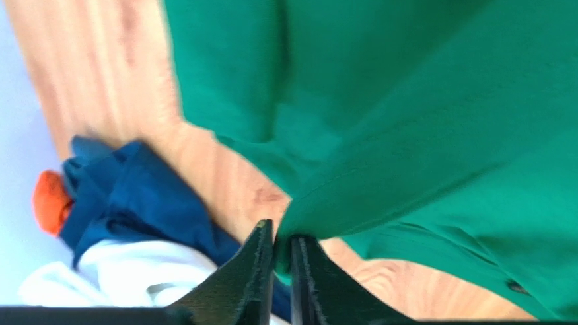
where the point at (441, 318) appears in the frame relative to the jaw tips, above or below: below
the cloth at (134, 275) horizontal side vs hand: left
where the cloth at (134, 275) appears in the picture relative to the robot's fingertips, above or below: below
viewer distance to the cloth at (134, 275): 28.9 centimeters
